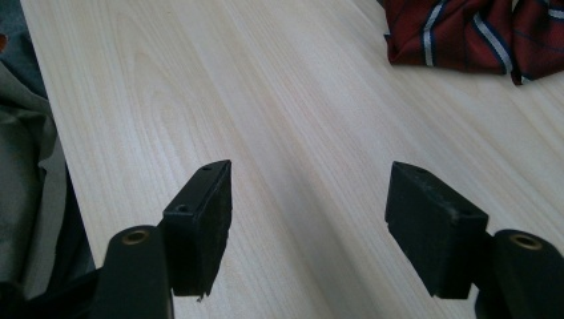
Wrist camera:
camera-to-point (514, 185) distance	15.0 cm
point (444, 198) z-depth	7.3 cm
depth diff point (387, 32) - point (221, 298)	3.6 cm
